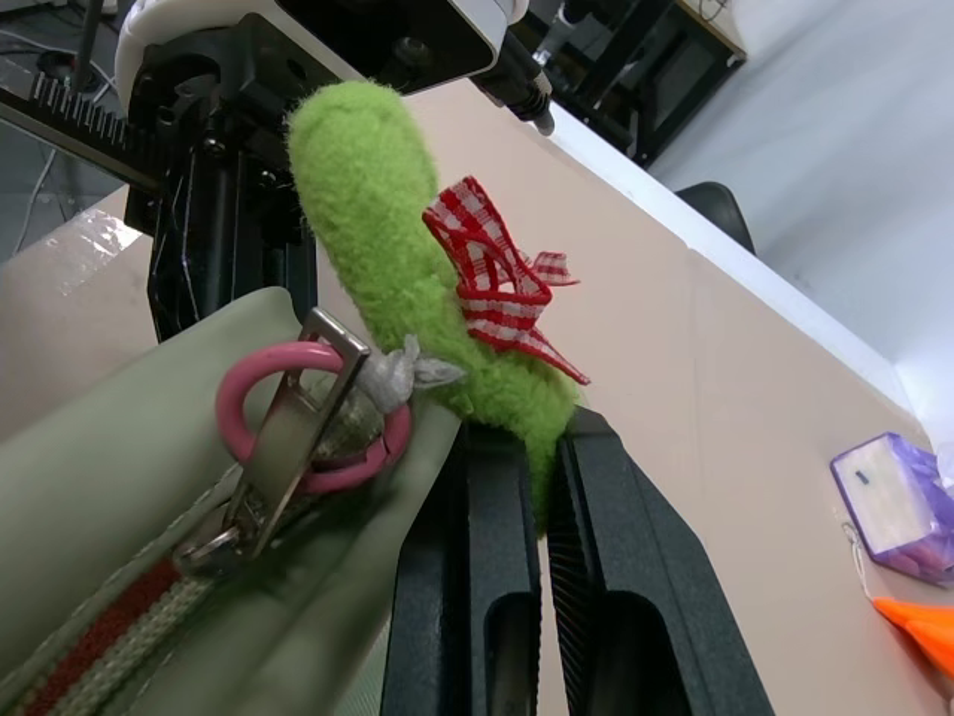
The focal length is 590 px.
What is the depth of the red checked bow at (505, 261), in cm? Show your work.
Real span ≈ 2.6 cm
Edges: (471, 177), (546, 362)
Span in pixels = √((546 - 471)² + (362 - 177)²) = 200 px
Depth = focal length × real span / span in pixels = 590 × 2.6 / 200 = 7.7 cm
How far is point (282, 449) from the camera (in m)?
0.078
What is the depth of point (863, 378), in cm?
76.6
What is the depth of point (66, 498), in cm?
7.4
